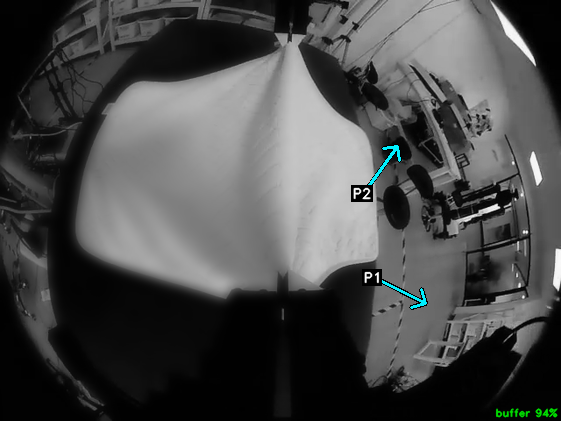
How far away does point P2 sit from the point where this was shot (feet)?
4.7

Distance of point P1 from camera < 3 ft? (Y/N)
N

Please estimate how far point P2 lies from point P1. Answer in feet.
6.0

